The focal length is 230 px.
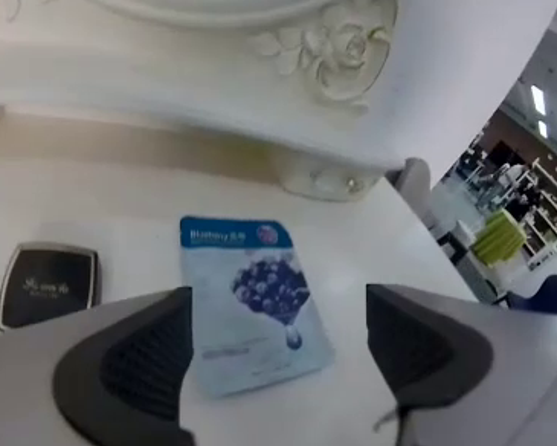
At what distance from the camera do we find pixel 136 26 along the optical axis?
0.558 ft

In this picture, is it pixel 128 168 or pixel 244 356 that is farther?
pixel 128 168

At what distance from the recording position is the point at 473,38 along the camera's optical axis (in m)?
0.310

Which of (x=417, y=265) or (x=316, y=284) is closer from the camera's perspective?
(x=316, y=284)

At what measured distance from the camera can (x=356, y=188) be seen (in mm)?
315

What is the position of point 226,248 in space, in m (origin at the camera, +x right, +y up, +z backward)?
(-0.049, -0.024, -0.217)

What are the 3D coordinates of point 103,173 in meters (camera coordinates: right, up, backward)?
(-0.184, 0.045, -0.203)

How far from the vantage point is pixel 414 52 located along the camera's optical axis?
305 mm

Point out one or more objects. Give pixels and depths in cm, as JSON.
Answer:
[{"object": "white dressing table", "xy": [90, 187], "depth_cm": 18.9}]

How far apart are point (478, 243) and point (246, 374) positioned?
3.553 meters

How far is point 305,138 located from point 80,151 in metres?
0.253

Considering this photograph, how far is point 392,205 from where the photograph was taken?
415mm

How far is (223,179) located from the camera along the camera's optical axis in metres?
0.274

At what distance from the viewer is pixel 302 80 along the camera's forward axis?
28.6cm

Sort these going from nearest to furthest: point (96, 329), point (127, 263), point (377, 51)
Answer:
point (96, 329) < point (127, 263) < point (377, 51)

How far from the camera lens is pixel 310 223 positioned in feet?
0.960

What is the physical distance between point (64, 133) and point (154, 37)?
15.7 cm

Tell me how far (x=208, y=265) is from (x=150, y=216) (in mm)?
74
